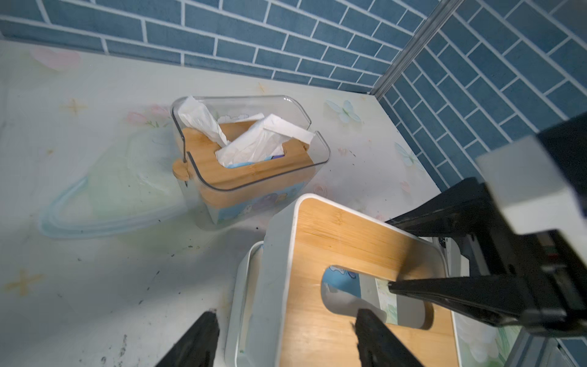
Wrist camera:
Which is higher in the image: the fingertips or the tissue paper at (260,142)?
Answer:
the tissue paper at (260,142)
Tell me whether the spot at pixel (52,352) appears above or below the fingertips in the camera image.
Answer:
below
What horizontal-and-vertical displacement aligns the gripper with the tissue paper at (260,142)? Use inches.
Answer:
left: 1.3; up: 1.2
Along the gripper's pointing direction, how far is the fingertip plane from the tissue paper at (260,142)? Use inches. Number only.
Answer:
7.3
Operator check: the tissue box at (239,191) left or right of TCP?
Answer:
left
